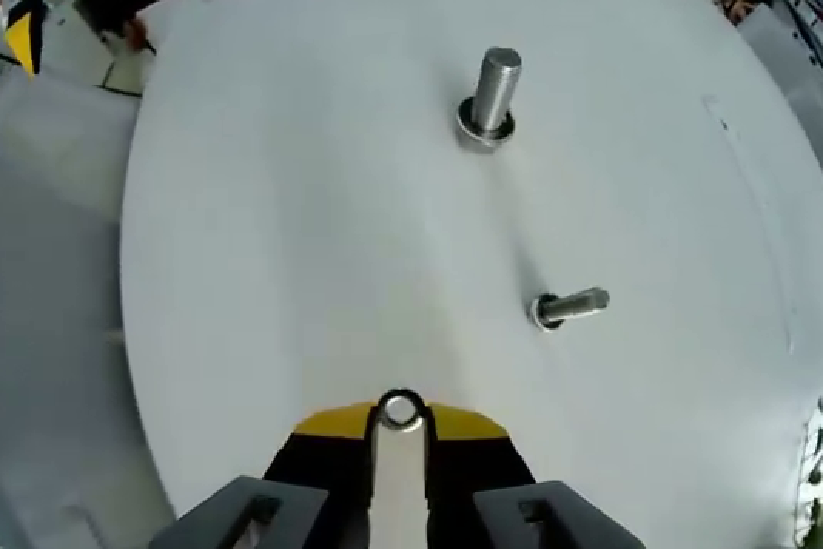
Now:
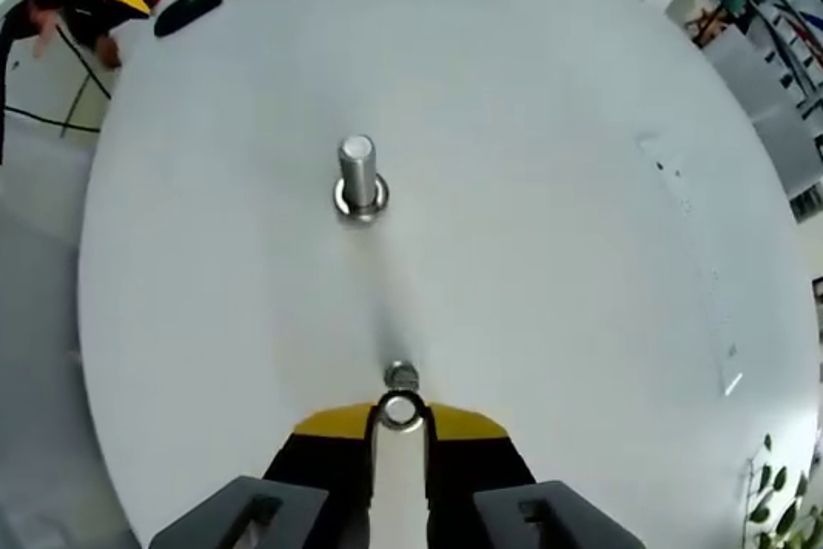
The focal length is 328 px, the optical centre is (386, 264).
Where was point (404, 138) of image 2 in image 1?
hidden
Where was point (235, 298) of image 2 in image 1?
[339, 234]
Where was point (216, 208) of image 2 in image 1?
[307, 139]
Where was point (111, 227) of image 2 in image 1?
[167, 172]
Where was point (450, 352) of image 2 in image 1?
[584, 287]
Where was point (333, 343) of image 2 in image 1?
[465, 279]
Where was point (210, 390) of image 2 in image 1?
[306, 349]
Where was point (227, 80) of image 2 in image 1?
[299, 23]
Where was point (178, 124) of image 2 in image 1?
[245, 64]
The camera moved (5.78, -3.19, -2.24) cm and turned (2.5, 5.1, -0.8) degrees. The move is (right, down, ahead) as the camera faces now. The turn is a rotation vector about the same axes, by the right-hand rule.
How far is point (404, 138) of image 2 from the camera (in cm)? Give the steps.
Match in image 1: hidden, so can't triangulate
Depth by eye ≈ 23.6 cm
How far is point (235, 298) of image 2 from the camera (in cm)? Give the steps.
Match in image 1: (339, 234)
Lens distortion: too large to triangulate
Depth by eye ≈ 19.9 cm
